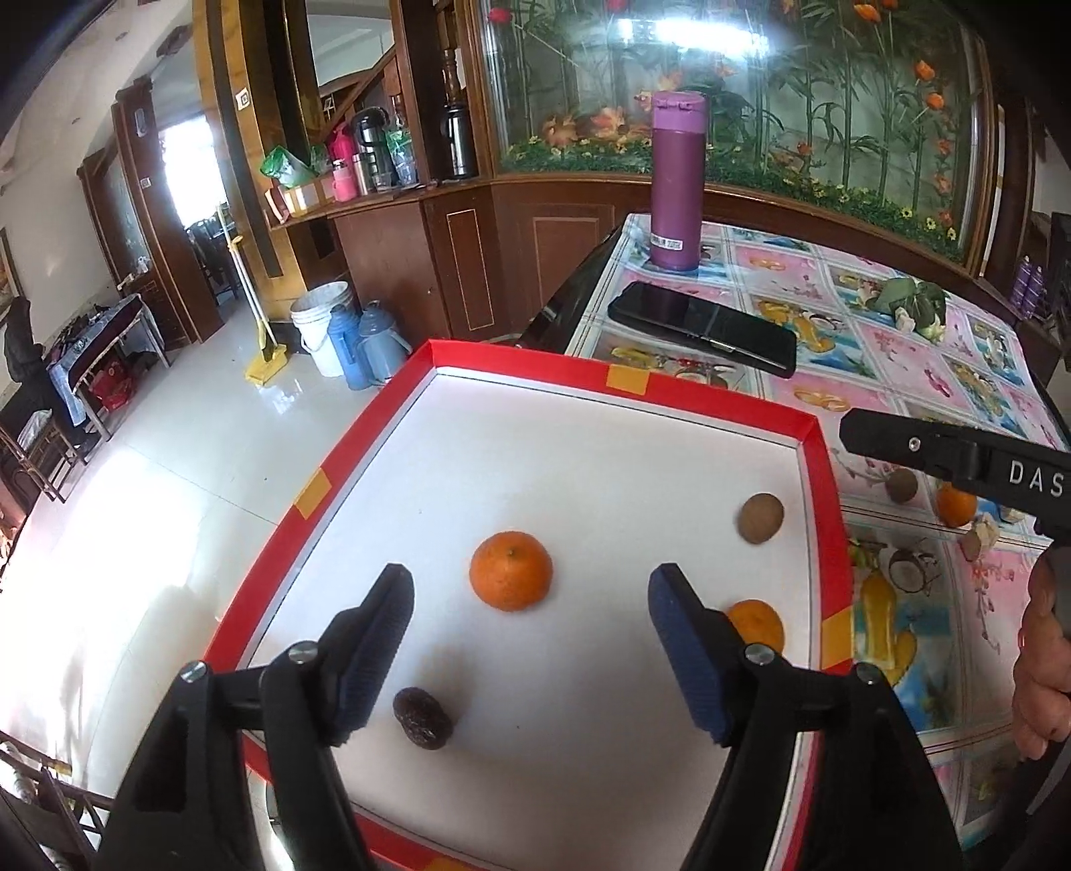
- If you pan a magnifier downward starting at the photo's top edge, which of the tall purple plastic flask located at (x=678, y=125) or the round orange fruit located at (x=511, y=569) does it pass over first? Return JSON.
- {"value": "the tall purple plastic flask"}
- Suppose something hits the smaller orange located at (x=756, y=621) on the side opposite the dark wrinkled date. Does the smaller orange located at (x=756, y=621) move right or left in the image? Return JSON.
- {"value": "left"}
- Sliding the smaller orange located at (x=756, y=621) away from the round orange fruit located at (x=511, y=569)? Push it right or left, as the camera sees it? Return JSON.
- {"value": "right"}
- Copying the photo's arrangement of the round orange fruit located at (x=511, y=569) and the tall purple plastic flask onto a shelf, which side would the tall purple plastic flask occupy, left or right? Return JSON.
- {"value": "right"}
- If the camera's far clipping plane were pulled steadily inward, which of the round orange fruit located at (x=511, y=569) or the tall purple plastic flask would get clipped first? Return JSON.
- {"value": "the tall purple plastic flask"}
- If a wiper moved rightward across the whole photo, which would it pass later, the tall purple plastic flask or the dark wrinkled date? Return JSON.
- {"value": "the tall purple plastic flask"}
